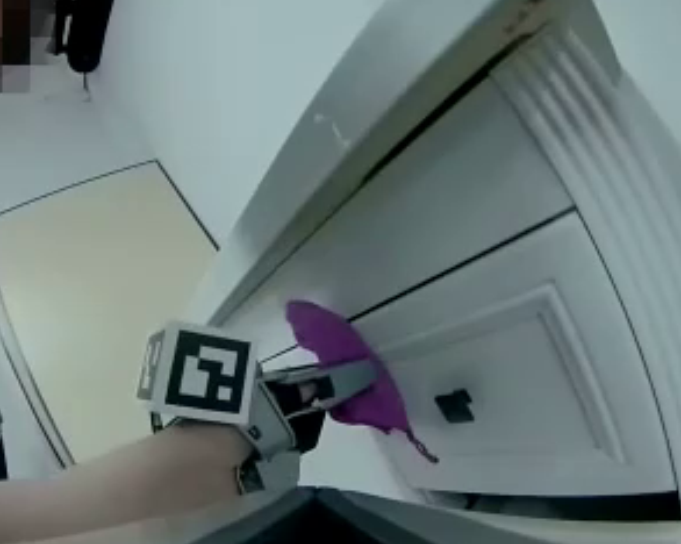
Q1. Depth of the spot at (163, 291) from the viewer?
A1. 1404mm.

Q2. Judging from the image, how far is the spot at (163, 291) from the spot at (414, 433)?
A2. 1349mm.

Q3. What's the distance to the spot at (491, 98) from the camera position?
A3. 199mm.

Q4. What distance separates the spot at (291, 187) from the spot at (289, 431)?
A4. 191mm.

Q5. distance the spot at (208, 145) and the spot at (29, 315)
A5. 1003mm.

